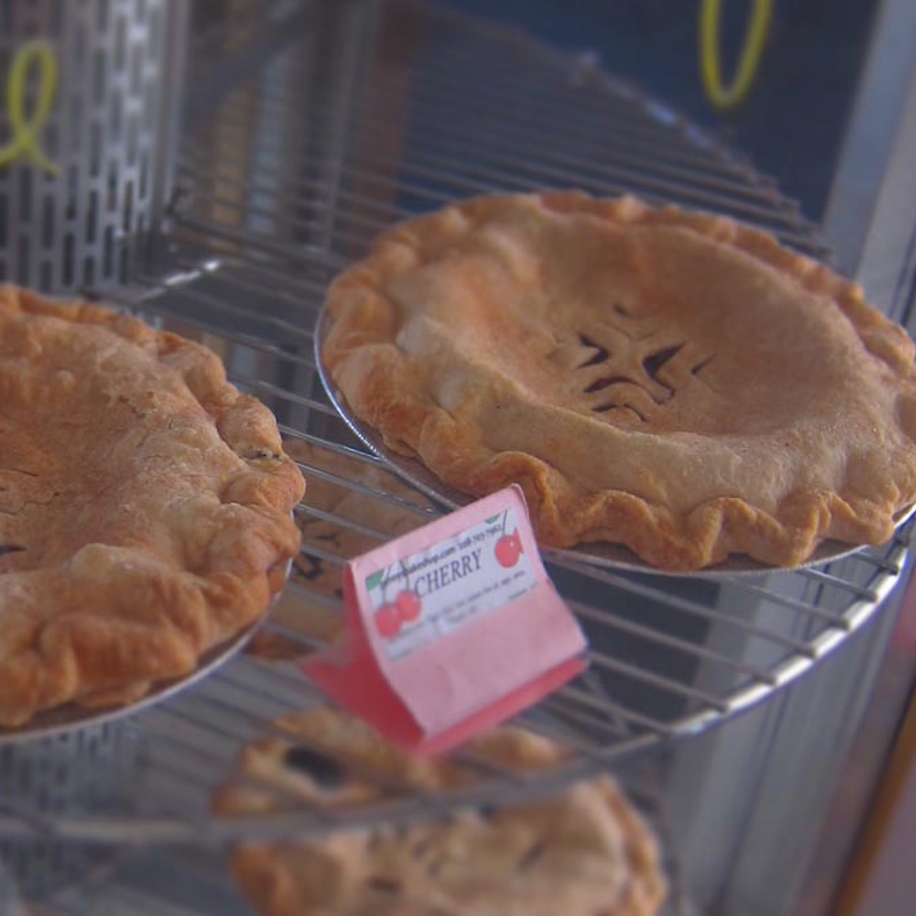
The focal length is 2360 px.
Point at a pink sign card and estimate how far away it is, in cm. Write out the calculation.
Pixel: (451, 628)
Edge pixels: (349, 710), (538, 557)
Apparent size = √((538 - 349)² + (710 - 557)²) = 243 px
Real size ≈ 7.8 cm
Depth = focal length × real size / apparent size = 2360 × 7.8 / 243 = 75.8 cm
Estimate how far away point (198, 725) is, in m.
0.75
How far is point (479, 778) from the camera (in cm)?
73.8
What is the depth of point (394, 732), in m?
0.74
